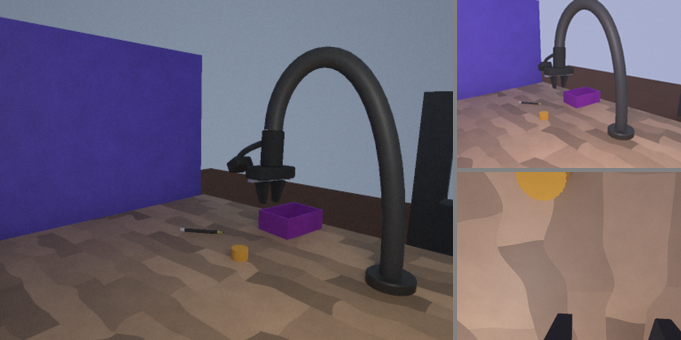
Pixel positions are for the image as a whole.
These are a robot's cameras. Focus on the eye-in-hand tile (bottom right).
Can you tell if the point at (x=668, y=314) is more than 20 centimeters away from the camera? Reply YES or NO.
YES
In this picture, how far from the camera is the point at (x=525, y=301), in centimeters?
About 28.1 centimeters from the camera.
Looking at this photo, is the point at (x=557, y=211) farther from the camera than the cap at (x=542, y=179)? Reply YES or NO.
YES
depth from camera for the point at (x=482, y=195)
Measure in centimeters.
It's 20.6 centimeters away.
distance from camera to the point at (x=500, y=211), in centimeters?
The point at (x=500, y=211) sits about 21.3 centimeters away.
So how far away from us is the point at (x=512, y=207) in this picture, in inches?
The point at (x=512, y=207) sits about 8.2 inches away.
